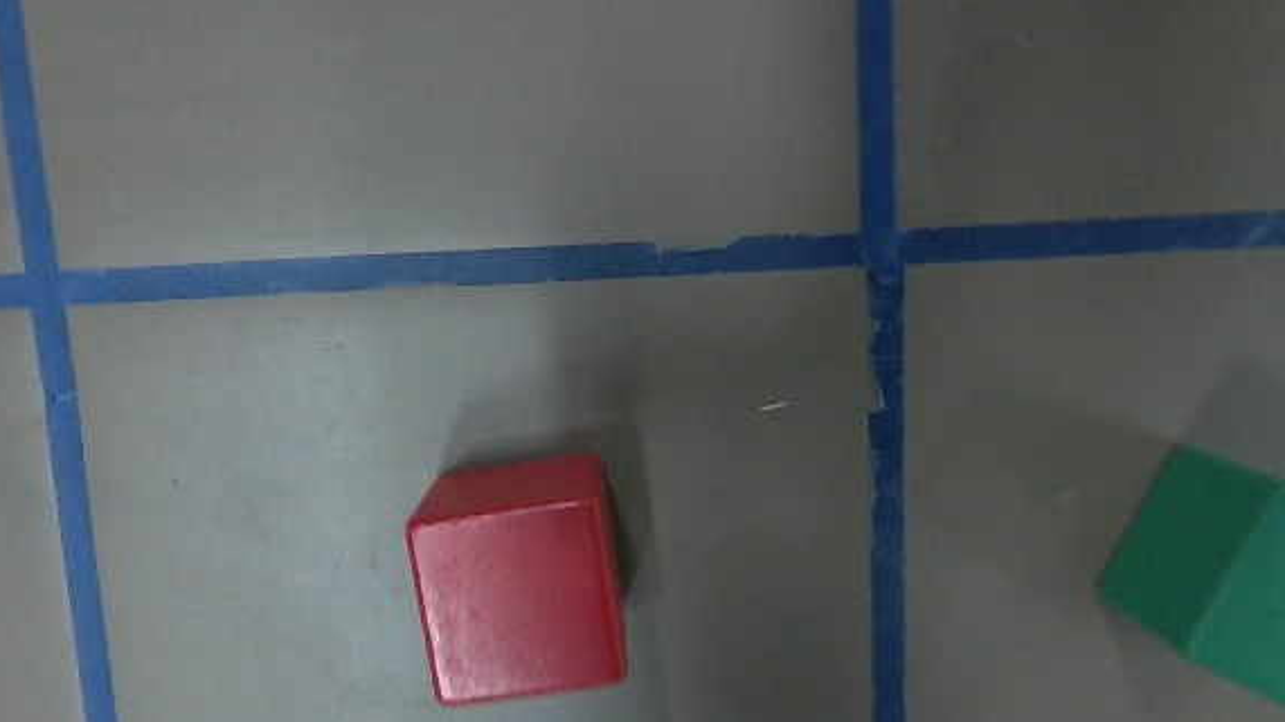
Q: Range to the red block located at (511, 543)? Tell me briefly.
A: In camera coordinates, the red block located at (511, 543) has a depth of 254 millimetres.
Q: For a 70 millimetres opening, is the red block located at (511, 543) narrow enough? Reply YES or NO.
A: YES
